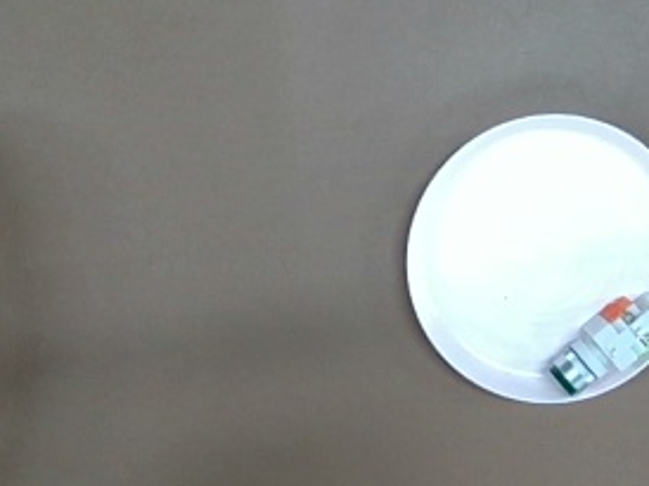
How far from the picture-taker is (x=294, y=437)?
2.021ft

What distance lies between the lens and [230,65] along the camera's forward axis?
0.602 meters

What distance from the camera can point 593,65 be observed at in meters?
0.582

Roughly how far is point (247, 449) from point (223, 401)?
3.6cm

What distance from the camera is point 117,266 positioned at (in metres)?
0.618

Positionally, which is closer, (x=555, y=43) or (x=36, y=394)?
(x=555, y=43)

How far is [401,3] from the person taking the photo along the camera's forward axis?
0.590 meters

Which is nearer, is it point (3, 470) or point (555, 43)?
point (555, 43)

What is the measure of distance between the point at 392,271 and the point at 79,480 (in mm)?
258

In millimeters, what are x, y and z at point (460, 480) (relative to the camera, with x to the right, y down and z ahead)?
(93, 161, 608)

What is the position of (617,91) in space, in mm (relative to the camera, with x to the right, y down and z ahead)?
(187, -96, 582)

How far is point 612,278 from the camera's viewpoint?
58.6 cm

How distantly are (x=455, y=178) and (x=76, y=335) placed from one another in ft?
0.892

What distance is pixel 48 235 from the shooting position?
0.620m

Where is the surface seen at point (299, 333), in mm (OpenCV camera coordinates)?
(-16, 61, 611)

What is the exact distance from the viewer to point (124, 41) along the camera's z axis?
607 mm

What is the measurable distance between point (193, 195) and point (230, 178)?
0.089 feet

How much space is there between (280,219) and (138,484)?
207mm

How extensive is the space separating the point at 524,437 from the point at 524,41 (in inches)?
10.19

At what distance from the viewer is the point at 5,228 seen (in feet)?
2.042
